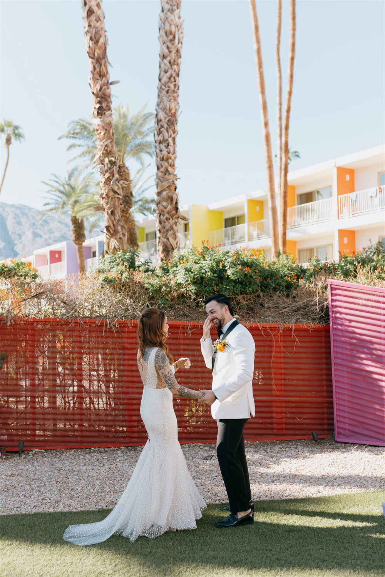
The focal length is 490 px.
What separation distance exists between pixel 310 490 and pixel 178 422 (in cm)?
265

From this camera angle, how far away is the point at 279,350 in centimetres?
759

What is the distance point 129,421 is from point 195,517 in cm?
309

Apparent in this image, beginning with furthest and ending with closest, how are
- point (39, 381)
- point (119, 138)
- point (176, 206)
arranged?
point (119, 138)
point (176, 206)
point (39, 381)

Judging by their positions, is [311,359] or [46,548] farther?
[311,359]

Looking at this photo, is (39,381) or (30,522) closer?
(30,522)

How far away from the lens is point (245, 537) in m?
3.89

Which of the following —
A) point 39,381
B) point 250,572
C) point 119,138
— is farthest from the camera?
point 119,138

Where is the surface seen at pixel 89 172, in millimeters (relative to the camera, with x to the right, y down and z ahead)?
(-6156, -6965, 29578)

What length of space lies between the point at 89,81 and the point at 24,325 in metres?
5.95

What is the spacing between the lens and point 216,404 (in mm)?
4188

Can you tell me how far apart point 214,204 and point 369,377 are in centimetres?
2467

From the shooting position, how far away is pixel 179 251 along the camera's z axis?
32.2ft

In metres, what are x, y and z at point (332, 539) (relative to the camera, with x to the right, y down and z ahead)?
(1.10, 1.96, 3.86)

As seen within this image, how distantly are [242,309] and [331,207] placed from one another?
17.2m

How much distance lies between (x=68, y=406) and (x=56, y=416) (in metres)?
0.21

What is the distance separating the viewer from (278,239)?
14.0 meters

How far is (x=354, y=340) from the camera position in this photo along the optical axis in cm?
725

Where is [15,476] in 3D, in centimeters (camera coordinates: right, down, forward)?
(-208, 222, 582)

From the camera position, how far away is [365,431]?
7129 mm

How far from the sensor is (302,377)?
7.63m

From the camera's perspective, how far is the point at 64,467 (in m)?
6.12

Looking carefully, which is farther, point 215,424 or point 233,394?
point 215,424
